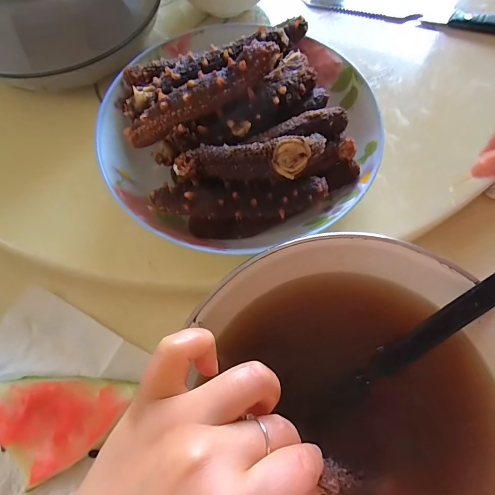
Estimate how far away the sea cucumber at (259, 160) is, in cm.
21.6
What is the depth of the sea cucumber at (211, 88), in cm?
22.4
